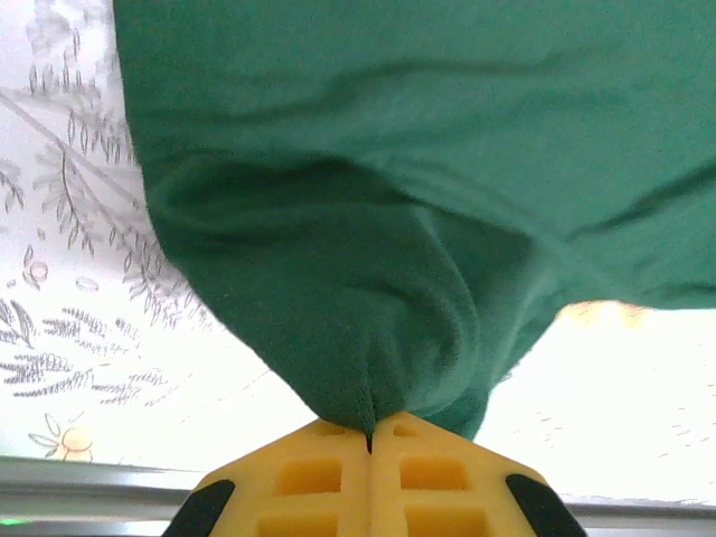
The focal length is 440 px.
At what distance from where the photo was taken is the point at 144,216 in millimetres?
172

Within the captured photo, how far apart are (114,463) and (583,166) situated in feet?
0.87

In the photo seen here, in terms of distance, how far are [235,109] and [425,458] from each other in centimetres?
15.4

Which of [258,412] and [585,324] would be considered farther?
[585,324]

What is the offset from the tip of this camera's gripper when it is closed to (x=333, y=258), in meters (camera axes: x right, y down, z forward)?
(-0.013, -0.038, 0.081)

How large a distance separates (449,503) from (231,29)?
181 mm

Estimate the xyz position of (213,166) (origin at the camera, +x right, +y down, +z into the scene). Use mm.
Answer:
(-59, -41, 174)

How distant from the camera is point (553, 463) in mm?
251

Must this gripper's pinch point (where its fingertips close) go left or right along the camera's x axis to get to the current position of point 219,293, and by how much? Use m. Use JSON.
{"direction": "left", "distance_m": 0.057}

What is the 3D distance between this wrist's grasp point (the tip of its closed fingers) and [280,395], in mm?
111

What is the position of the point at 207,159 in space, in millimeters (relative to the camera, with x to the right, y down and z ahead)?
(-62, -44, 173)

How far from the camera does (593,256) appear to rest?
0.24m

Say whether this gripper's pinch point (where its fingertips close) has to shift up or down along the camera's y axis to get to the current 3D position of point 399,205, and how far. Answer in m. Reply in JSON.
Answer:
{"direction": "up", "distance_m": 0.063}

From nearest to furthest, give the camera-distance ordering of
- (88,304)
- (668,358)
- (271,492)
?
1. (271,492)
2. (88,304)
3. (668,358)

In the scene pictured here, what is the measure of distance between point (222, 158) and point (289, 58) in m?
0.05

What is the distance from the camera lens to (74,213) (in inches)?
6.45

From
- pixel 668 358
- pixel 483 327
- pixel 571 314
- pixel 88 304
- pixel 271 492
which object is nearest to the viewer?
pixel 271 492

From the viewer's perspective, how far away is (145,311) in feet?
0.57

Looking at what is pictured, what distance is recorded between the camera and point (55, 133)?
0.525 feet

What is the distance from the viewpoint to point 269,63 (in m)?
0.18

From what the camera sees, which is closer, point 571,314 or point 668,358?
point 571,314

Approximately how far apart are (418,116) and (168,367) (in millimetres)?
154

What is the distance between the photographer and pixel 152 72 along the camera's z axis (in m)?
0.17

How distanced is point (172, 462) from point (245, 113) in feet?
0.49

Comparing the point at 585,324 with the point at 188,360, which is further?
the point at 585,324

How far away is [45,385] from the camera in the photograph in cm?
16.5

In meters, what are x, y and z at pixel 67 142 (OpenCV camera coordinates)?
(-0.110, -0.047, 0.161)
